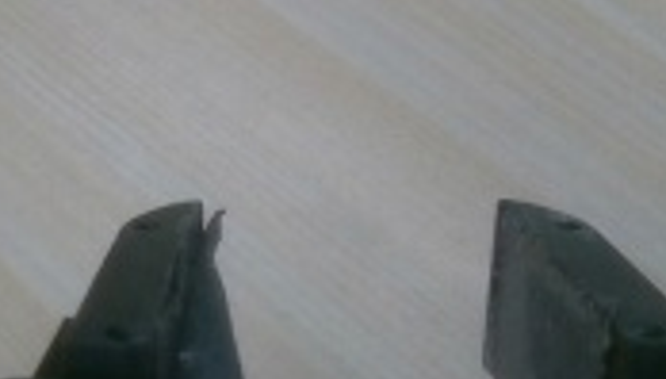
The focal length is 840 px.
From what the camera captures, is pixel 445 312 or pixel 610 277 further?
pixel 445 312

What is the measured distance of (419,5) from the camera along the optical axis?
19.0 cm

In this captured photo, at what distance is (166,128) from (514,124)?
0.243ft

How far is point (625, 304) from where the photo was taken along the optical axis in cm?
7.7

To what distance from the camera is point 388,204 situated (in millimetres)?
170

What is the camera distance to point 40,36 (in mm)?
191

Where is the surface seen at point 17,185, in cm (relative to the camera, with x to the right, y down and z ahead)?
(-6.8, -0.1, 17.6)

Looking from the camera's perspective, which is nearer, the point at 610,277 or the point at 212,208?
the point at 610,277

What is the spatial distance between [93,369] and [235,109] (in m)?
0.114

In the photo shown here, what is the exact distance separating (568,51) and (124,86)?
98mm

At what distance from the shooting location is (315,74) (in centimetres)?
18.4

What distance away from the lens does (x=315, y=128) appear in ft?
0.585

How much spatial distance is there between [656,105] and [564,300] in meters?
0.107

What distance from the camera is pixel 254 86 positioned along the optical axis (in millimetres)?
183

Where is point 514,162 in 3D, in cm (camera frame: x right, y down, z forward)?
(3.7, -0.5, 17.3)

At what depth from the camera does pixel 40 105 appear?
184 millimetres

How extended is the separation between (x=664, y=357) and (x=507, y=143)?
0.349 ft

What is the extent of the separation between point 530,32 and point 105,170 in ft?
0.318

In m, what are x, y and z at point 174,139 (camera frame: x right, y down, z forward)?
(-0.035, -0.011, 0.179)

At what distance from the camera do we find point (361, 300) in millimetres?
162
